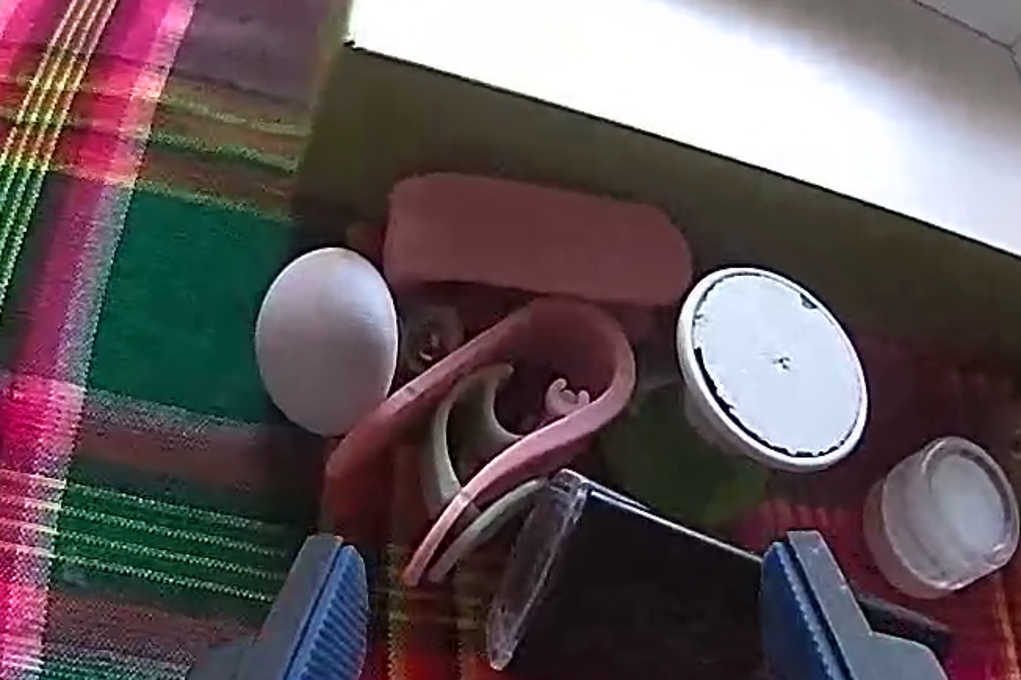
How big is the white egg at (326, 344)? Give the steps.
True span: about 2.6 cm
Edges: (326, 248), (326, 434)
Apparent span = 434 - 248 = 186 px
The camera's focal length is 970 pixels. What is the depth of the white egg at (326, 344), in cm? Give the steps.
Depth = focal length * true span / apparent span = 970 * 2.6 / 186 = 13.6 cm
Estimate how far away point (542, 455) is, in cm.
13.2
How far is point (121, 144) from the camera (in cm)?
14.8
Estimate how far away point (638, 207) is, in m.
0.155
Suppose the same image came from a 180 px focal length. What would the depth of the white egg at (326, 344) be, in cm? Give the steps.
Depth = focal length * true span / apparent span = 180 * 2.6 / 186 = 2.5 cm
